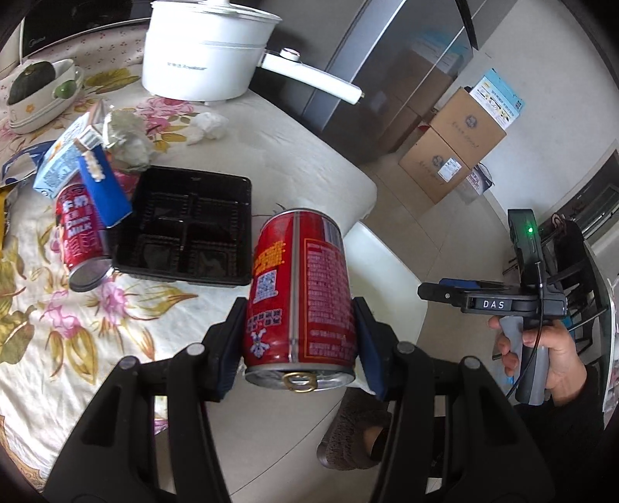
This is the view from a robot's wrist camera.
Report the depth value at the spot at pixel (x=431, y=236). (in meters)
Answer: 0.992 m
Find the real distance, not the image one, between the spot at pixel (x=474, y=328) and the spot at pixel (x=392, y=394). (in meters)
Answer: 1.152 m
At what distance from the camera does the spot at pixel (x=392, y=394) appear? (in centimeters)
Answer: 6.2 cm
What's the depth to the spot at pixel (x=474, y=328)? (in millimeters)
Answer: 830 mm
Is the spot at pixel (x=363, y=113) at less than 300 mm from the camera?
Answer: No
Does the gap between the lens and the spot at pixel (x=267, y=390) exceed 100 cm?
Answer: No
